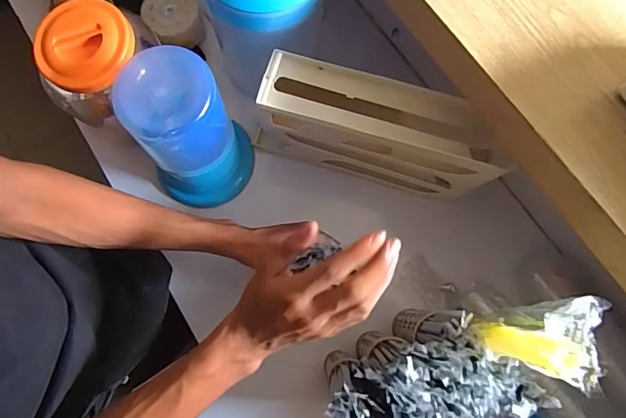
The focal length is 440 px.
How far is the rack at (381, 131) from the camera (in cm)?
57.4
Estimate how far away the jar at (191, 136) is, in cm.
55.7
